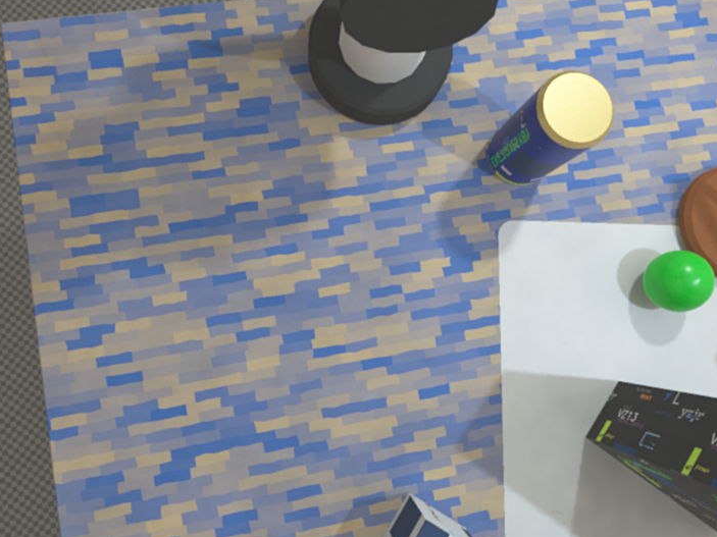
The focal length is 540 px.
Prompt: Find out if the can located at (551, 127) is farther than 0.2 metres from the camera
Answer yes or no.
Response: Yes

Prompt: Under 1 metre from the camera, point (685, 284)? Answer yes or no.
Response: Yes

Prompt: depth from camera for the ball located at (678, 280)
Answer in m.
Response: Somewhere near 0.494 metres.

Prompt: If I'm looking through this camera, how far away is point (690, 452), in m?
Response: 0.397 metres from the camera.

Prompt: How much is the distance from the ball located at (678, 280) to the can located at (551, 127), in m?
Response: Close to 0.201 metres.

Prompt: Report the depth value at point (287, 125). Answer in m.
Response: Roughly 0.527 metres.

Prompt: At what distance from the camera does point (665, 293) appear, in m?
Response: Point (665, 293) sits about 0.504 metres away.

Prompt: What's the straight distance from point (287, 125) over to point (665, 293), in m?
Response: Estimated: 0.396 metres.

